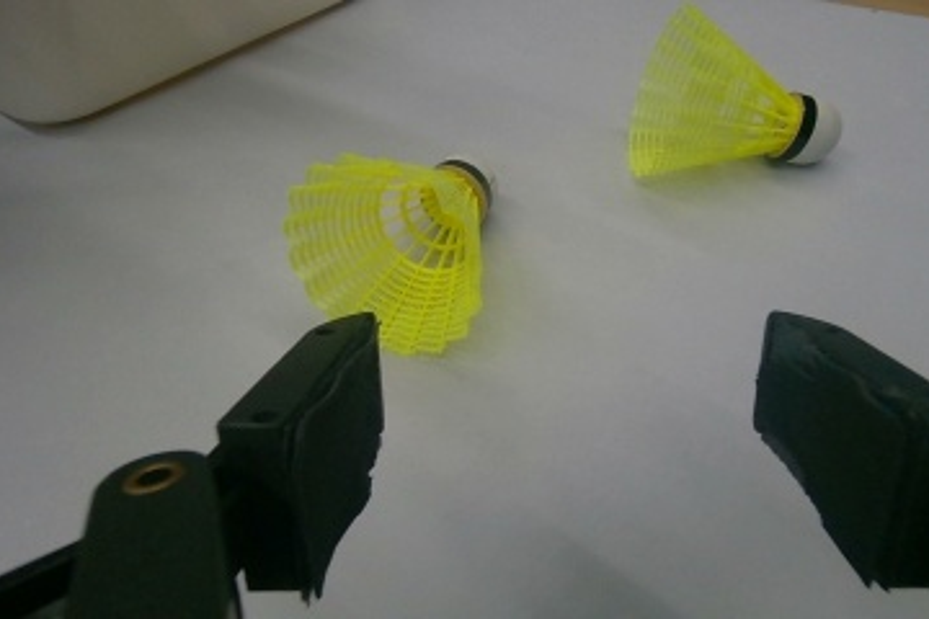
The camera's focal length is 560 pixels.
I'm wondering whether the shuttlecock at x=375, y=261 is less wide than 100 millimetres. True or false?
true
